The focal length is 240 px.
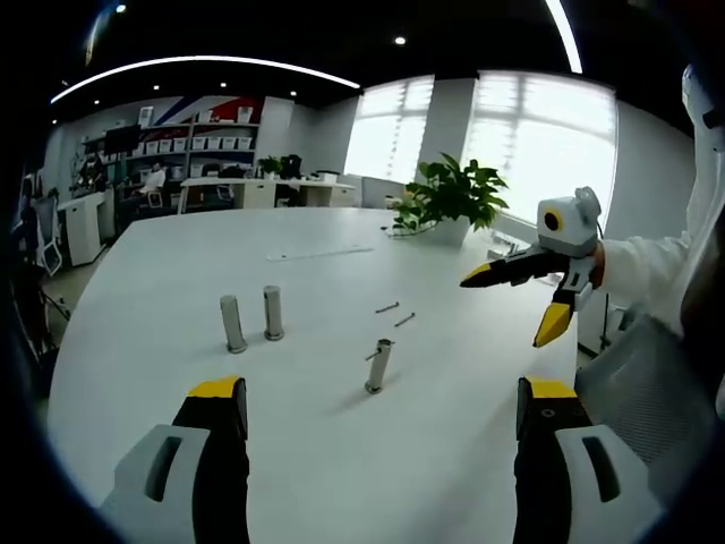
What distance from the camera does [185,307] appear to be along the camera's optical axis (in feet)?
0.87

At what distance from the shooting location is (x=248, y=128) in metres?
3.85

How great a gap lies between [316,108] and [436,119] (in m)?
3.70

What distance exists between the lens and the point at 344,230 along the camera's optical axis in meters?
0.81

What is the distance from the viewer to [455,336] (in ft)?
1.15

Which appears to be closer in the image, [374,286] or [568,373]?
[568,373]

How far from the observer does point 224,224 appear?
658 mm

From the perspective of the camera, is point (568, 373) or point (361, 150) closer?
point (568, 373)

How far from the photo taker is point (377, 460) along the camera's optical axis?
155 millimetres

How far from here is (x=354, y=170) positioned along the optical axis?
159.27 inches

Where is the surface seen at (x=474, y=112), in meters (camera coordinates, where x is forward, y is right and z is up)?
(2.221, 1.158, 1.968)

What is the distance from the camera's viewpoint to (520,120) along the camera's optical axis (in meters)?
1.86

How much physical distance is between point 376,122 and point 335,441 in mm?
4304

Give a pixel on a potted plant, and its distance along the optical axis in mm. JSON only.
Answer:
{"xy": [453, 193], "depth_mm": 839}

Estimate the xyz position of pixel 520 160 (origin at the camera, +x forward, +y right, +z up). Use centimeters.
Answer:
(198.8, 150.7, 122.5)

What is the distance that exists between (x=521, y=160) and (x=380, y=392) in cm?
267.4

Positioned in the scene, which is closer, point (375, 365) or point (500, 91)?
point (375, 365)

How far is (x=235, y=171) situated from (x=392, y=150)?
2429mm
